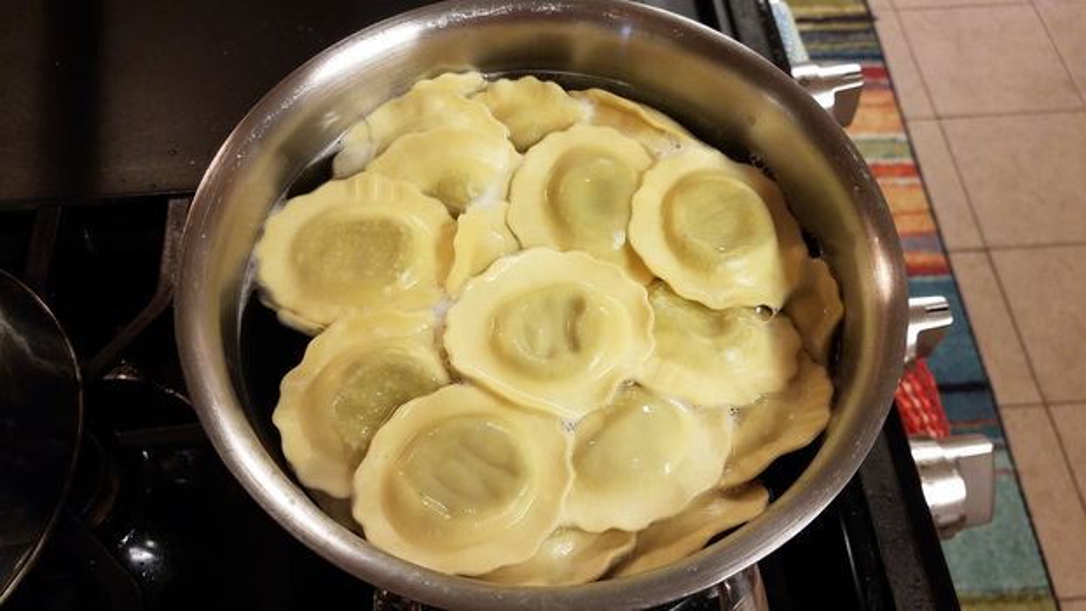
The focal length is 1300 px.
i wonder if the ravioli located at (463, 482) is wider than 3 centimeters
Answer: Yes
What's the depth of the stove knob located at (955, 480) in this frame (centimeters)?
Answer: It's about 49.9 centimeters away.
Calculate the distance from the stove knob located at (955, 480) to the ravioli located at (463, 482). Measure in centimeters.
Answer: ~19.2 centimeters
